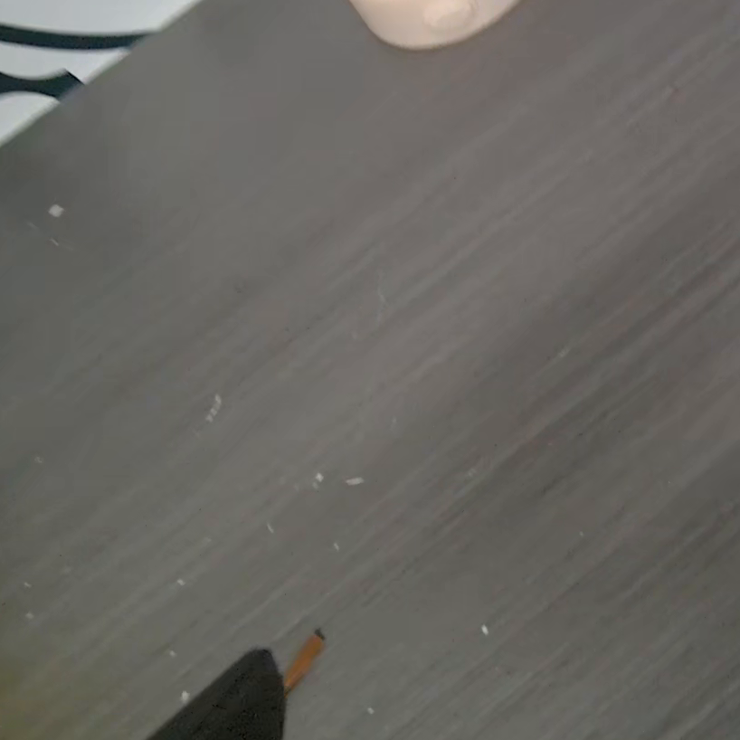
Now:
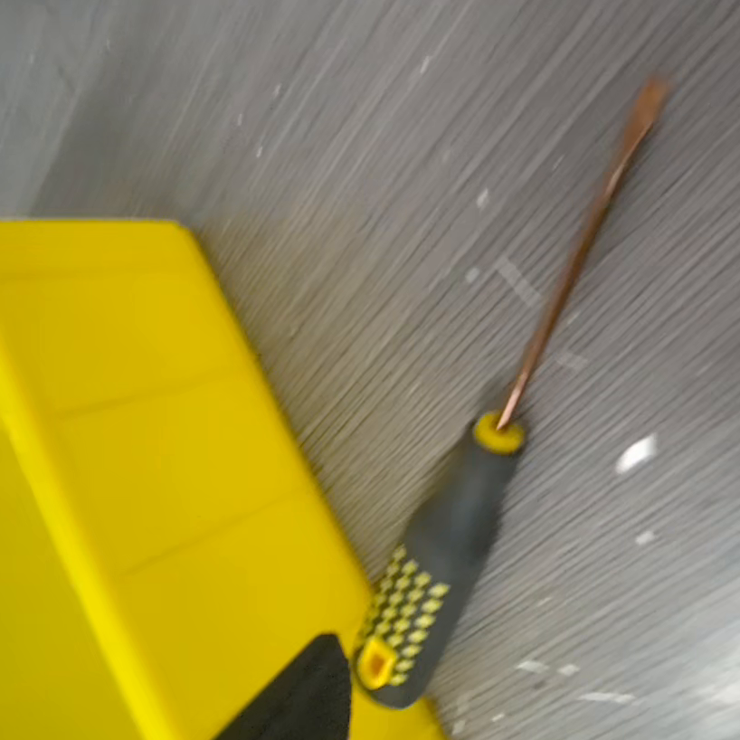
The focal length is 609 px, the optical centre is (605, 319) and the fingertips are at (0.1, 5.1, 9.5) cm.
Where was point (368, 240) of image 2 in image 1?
[85, 715]
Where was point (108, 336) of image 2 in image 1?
out of view
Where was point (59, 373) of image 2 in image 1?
out of view
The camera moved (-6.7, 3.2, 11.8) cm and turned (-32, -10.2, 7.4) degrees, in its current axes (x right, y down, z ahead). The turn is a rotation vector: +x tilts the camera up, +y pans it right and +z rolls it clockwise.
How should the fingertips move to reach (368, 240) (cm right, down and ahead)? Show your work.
In image 1: (85, 715)
Lens distortion: small, but non-square pixels can throw off triangulation
Depth ≈ 19.5 cm
Right of the camera = (x - centre x) · depth / focal length = (368 - 605) · 19.5 / 609 = -7.6 cm
Down from the camera = (y - centre y) · depth / focal length = (240 - 319) · 19.5 / 609 = -2.5 cm
Offset = (right, down, depth) - fingertips = (-7.6, -2.5, 19.5) - (0.1, 5.1, 9.5) = (-7.7, -7.6, 10.0) cm
Would closing now pinch that exact spot? no
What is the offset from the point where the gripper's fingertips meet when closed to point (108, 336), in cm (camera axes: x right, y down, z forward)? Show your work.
In image 1: out of view, so can't triangulate
Depth ≈ 19.0 cm
Right of the camera = (x - centre x) · depth / focal length = (108 - 605) · 19.0 / 609 = -15.5 cm
Down from the camera = (y - centre y) · depth / focal length = (336 - 319) · 19.0 / 609 = 0.5 cm
Offset = (right, down, depth) - fingertips = (-15.5, 0.5, 19.0) - (0.1, 5.1, 9.5) = (-15.6, -4.6, 9.5) cm
Would closing now pinch that exact spot? no
